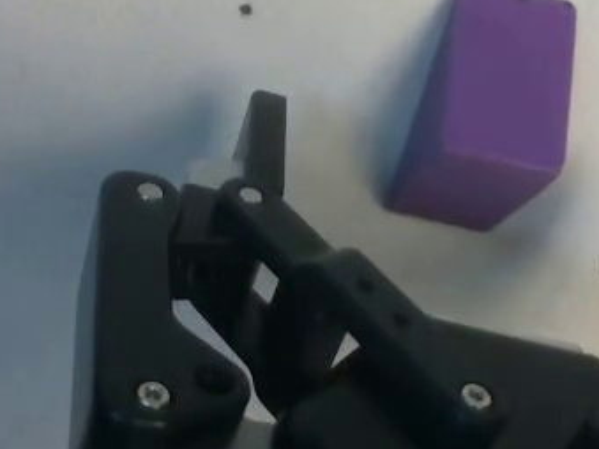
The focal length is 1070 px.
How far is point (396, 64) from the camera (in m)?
0.248
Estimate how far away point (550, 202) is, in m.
0.271
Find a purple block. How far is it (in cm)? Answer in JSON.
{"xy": [485, 147], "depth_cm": 22.9}
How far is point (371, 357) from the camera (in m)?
0.151
